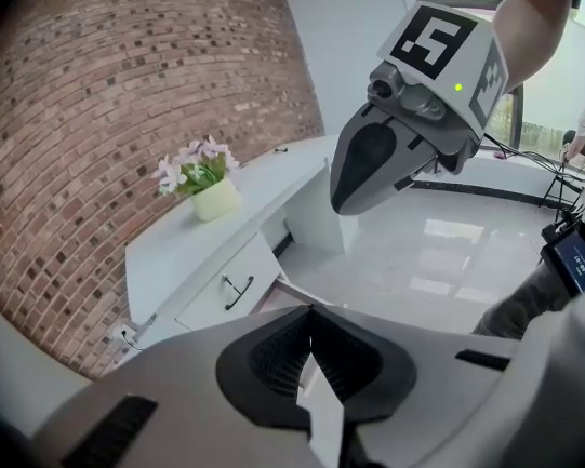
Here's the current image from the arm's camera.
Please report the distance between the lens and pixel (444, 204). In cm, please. 112.3 cm.
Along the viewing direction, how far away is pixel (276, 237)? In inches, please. Maybe 51.3 in.
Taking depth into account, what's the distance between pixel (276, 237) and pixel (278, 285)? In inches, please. Somewhere around 26.3 in.
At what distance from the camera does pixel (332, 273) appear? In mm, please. 1064 mm from the camera.
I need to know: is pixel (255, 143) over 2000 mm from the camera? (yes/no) No
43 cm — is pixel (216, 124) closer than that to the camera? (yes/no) No
